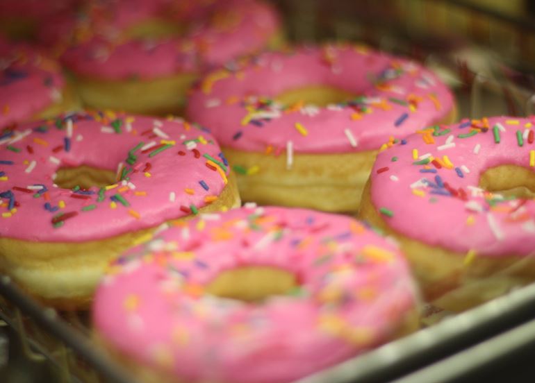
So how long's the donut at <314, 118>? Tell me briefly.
The maximum extent of the donut at <314, 118> is roughly 8.8 cm.

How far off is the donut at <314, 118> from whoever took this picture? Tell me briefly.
The distance from the camera to the donut at <314, 118> is 39.5 cm.

